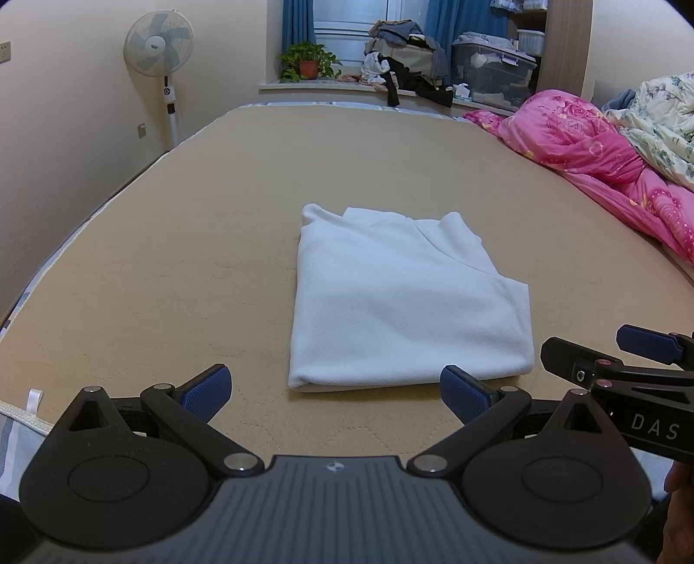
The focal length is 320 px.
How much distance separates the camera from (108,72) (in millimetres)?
1254

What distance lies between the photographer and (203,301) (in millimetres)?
375

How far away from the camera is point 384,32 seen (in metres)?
1.851

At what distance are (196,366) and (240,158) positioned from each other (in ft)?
2.140

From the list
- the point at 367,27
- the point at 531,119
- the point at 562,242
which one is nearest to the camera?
the point at 562,242

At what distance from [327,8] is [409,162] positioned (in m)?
2.433

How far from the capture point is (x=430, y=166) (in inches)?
32.42

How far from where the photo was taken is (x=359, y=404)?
282 mm

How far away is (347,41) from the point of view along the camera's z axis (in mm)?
2208

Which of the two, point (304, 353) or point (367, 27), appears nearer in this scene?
point (304, 353)

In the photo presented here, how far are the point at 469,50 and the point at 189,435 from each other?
9.118 ft

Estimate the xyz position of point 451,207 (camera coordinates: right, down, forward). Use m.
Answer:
(0.232, -0.164, 0.632)

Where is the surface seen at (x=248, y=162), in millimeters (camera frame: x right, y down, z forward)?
(-232, -316, 760)

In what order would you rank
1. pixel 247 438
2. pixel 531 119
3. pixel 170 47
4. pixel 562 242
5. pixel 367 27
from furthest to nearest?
1. pixel 367 27
2. pixel 170 47
3. pixel 531 119
4. pixel 562 242
5. pixel 247 438

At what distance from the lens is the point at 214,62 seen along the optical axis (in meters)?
1.723

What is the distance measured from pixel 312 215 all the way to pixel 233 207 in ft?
0.715

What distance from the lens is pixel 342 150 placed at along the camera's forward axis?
0.866 meters

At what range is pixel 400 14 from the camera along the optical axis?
6.795 ft

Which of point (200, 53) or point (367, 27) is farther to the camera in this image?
point (367, 27)

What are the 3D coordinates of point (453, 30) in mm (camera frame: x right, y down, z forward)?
(983, -2214, 2007)

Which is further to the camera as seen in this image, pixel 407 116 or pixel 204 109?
pixel 204 109

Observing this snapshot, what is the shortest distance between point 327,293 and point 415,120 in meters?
1.311

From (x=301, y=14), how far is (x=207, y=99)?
3.747 ft
